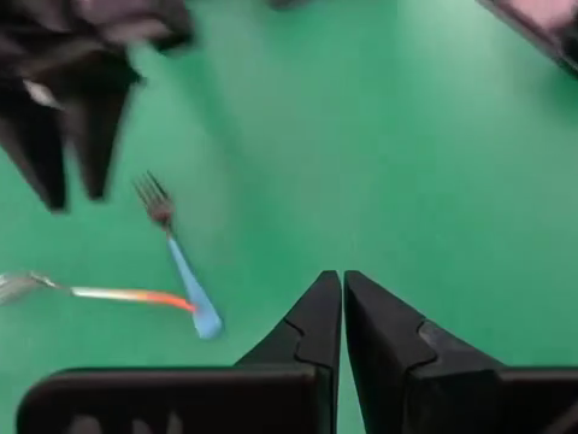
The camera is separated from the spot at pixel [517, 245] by 25.1 cm.
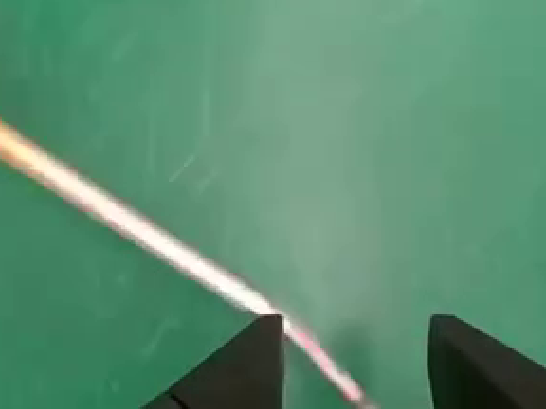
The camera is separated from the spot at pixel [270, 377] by 8.6 cm.
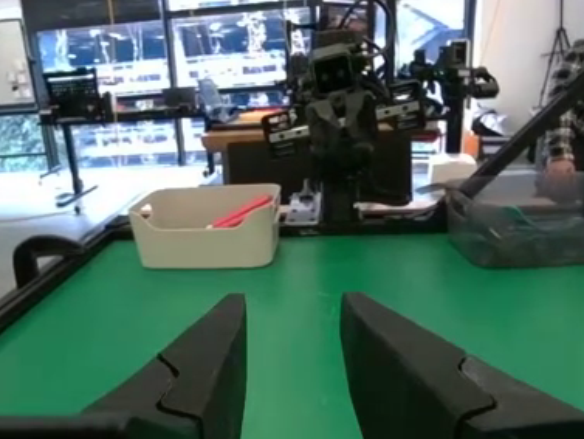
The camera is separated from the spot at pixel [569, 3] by 393.7 cm.
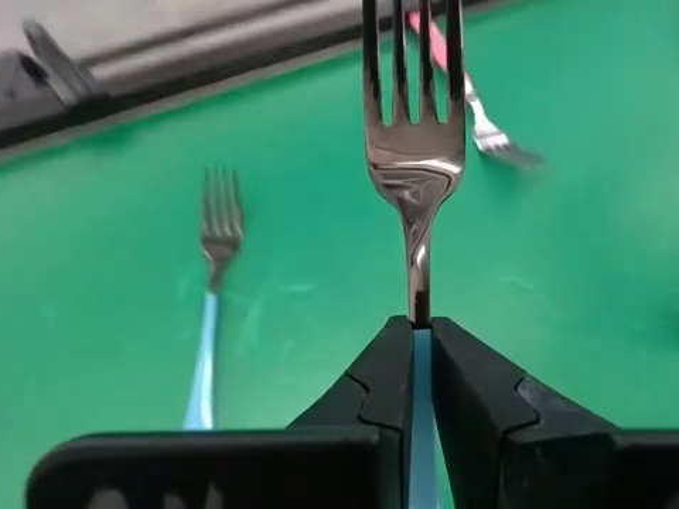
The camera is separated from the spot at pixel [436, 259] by 27.1 cm.
